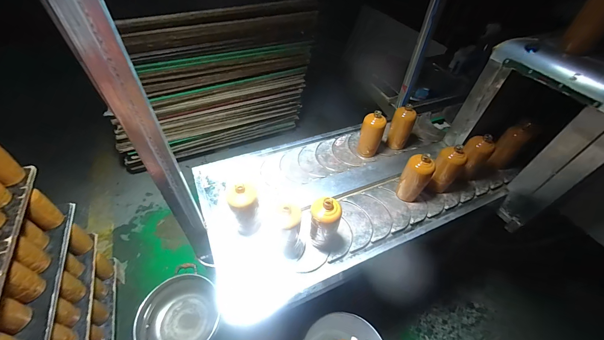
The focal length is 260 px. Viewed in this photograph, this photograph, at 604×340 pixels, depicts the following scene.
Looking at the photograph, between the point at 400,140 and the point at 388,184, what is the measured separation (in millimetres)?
206

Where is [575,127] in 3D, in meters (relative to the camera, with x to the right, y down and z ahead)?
(0.738, -0.115, 0.710)

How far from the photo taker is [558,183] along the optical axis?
78.3 cm

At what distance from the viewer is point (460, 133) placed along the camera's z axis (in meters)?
1.020

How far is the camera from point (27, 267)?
31.18 inches

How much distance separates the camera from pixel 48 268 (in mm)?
855

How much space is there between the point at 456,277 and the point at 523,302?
1.089 ft

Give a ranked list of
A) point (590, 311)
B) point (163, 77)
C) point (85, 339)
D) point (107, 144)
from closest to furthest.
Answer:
point (85, 339) < point (590, 311) < point (163, 77) < point (107, 144)

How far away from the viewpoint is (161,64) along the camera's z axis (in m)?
1.351

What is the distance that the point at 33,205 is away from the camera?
869mm

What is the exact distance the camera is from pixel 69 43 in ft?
1.224

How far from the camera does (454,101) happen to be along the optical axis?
4.319ft

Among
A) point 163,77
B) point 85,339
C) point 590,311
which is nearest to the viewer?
point 85,339

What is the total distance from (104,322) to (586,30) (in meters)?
1.889

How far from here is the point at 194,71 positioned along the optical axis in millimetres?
1474

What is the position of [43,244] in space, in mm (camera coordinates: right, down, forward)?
(-879, 255, 894)

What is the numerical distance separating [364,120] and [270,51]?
913 millimetres

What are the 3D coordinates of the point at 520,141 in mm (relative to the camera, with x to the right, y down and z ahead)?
(776, -102, 935)

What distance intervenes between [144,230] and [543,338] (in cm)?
207.5

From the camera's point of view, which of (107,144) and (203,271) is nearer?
(203,271)

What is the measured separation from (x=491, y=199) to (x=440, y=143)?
0.286m

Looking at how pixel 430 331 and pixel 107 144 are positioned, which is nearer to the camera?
pixel 430 331

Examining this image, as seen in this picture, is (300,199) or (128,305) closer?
(300,199)
